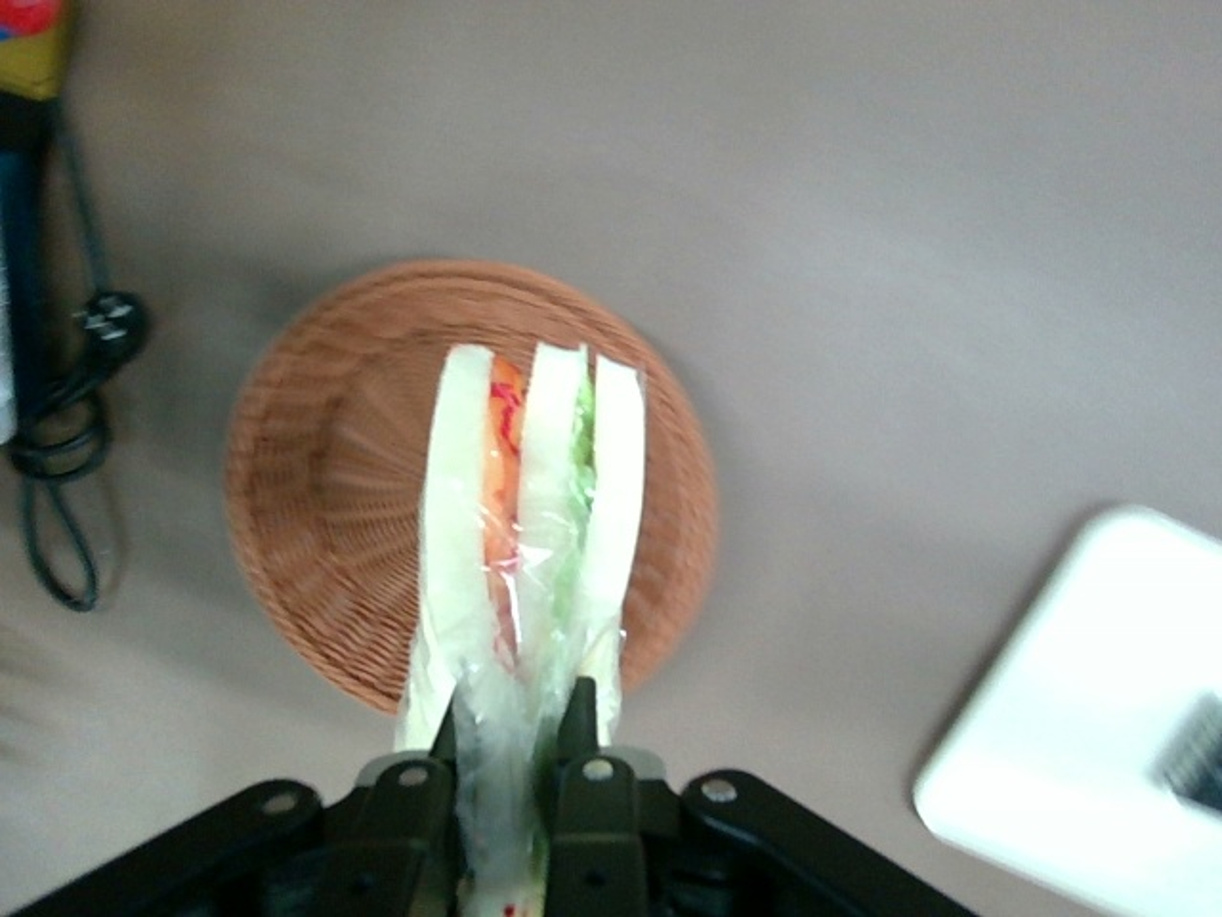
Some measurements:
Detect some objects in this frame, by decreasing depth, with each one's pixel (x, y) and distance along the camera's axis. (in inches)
white plastic board: [1053, 770], 20.5 in
black coiled cable: [67, 436], 19.4 in
brown wicker basket: [331, 426], 18.9 in
black plastic part: [205, 860], 3.5 in
black plastic part: [810, 866], 3.4 in

